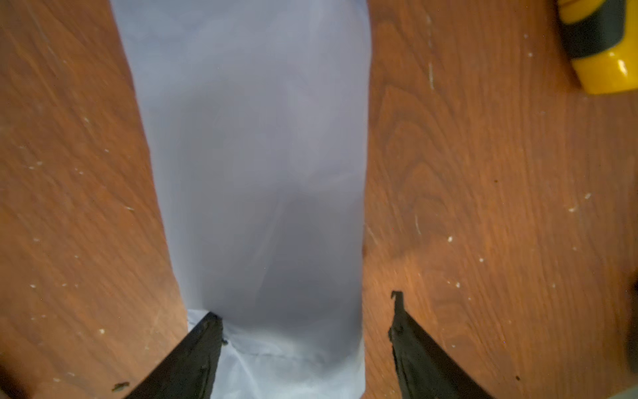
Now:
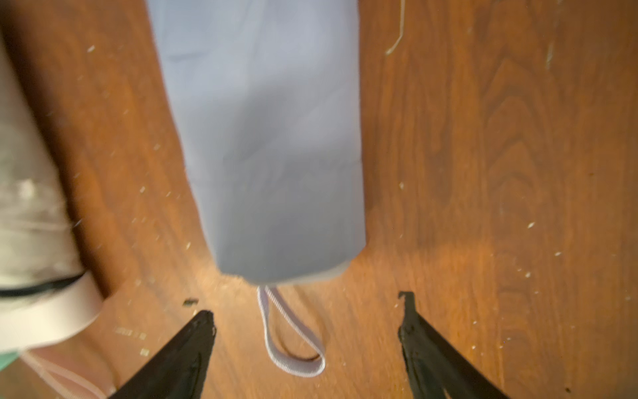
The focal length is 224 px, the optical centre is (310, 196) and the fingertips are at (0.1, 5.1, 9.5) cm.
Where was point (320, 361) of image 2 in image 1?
out of view
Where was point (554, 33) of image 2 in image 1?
[431, 53]
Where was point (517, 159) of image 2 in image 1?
[423, 180]
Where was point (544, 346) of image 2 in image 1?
[487, 345]
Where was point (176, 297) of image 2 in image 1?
[104, 383]
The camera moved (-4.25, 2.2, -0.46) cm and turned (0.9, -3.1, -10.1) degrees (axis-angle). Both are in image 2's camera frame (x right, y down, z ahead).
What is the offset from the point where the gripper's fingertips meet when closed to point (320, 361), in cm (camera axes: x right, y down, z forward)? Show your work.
Match in image 1: out of view, so can't triangulate
Estimated depth ≈ 14.1 cm
Right of the camera ≈ 0.6 cm
Down from the camera ≈ 9.7 cm
Offset = (right, down, depth) − fingertips = (0.6, 9.7, 14.1) − (0.1, 5.1, 9.5) = (0.5, 4.6, 4.6) cm
Between the fingers? no
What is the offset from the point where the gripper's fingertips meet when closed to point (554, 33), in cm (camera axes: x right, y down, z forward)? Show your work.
Match in image 1: (431, 53)
Lens distortion: small
Corrected for the turn = (431, 53) rotated by (-0.9, 3.1, 10.1) degrees = (470, 78)
Parallax in x = 470 − 554 = -84 px
Pixels from centre = 470 − 310 = 160 px
Depth = (focal length × move right − pixels from centre × move ahead) ÷ parallax = (224 × (-4.25) − 160 × (-0.46)) ÷ (-84) = (-952 − (-73.6)) ÷ (-84) = -878.4 ÷ (-84) = 10.5 cm
Right of the camera ≈ 11.5 cm
Down from the camera ≈ -7.2 cm
Offset = (right, down, depth) − fingertips = (11.5, -7.2, 10.5) − (0.1, 5.1, 9.5) = (11.4, -12.3, 1.0) cm
Between the fingers? no
